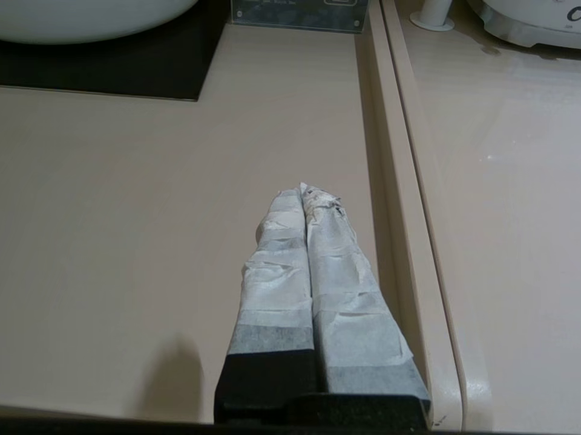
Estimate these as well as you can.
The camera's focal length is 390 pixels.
- Find the depth of point (43, 206). In m, please.
- Measured from the camera, point (43, 206) is 0.281 meters away.
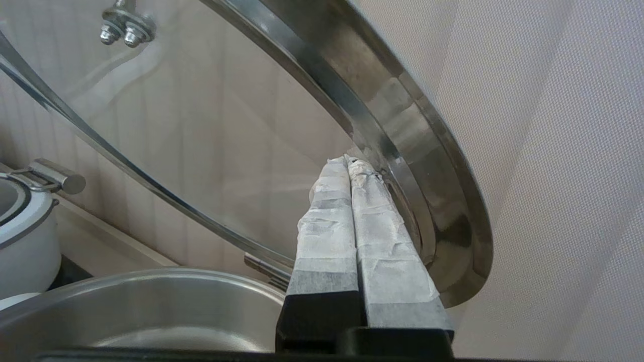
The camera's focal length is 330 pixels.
- Find the depth of point (595, 183). In m, please.
- Measured from the camera, point (595, 183) is 0.229 meters away.
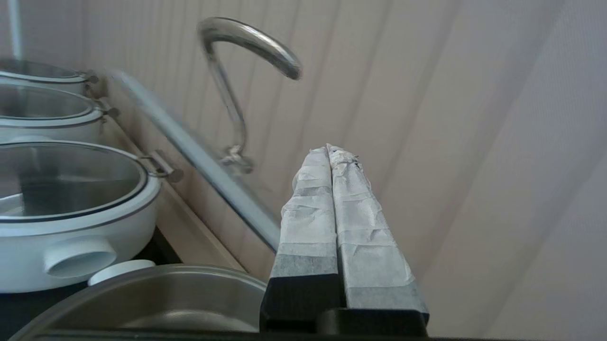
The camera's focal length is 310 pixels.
- Find the depth of point (462, 226). In m, please.
- Measured from the camera, point (462, 226) is 0.293 meters away.
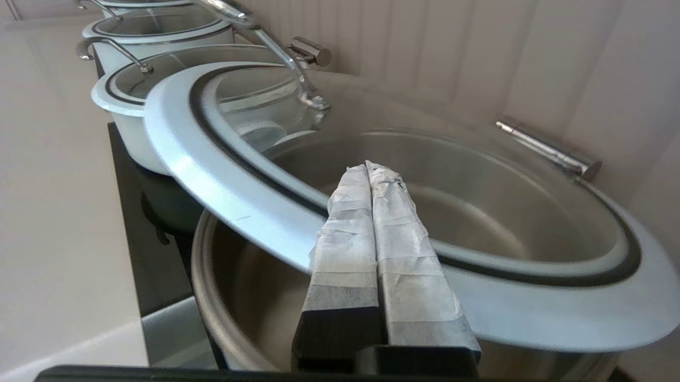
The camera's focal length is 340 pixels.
- Find the depth of point (116, 181). In m, please.
- Measured from the camera, point (116, 181) is 0.515 meters away.
